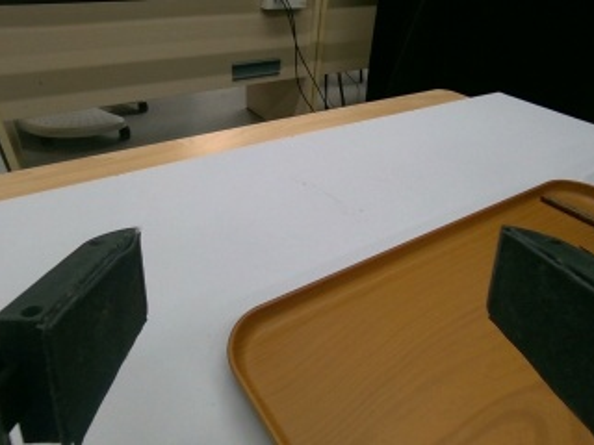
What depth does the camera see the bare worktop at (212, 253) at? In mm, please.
~289 mm
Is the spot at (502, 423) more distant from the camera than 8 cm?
yep
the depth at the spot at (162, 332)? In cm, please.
~22.9 cm
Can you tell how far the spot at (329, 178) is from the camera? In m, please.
~0.390 m
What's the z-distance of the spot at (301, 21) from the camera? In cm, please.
~148.0 cm
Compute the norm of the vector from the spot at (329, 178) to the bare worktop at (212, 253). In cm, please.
~15.1 cm
